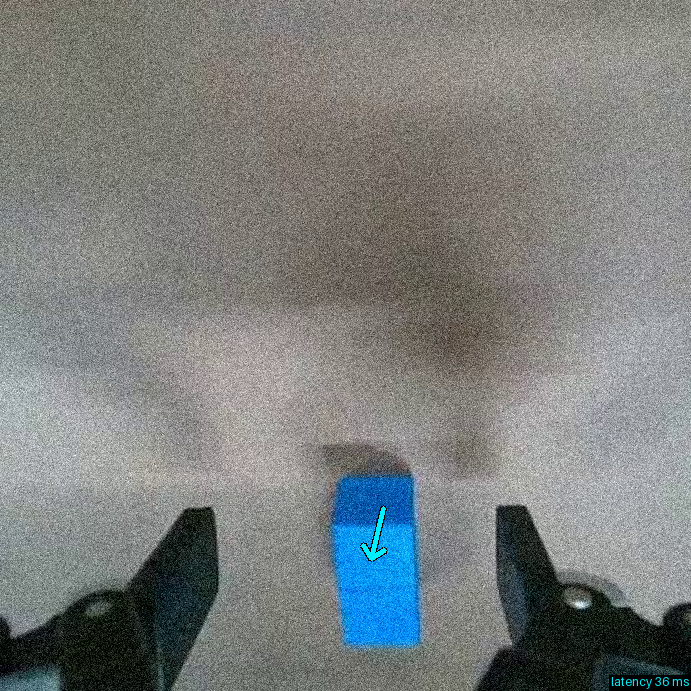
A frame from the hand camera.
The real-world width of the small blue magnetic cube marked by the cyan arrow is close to 2cm.
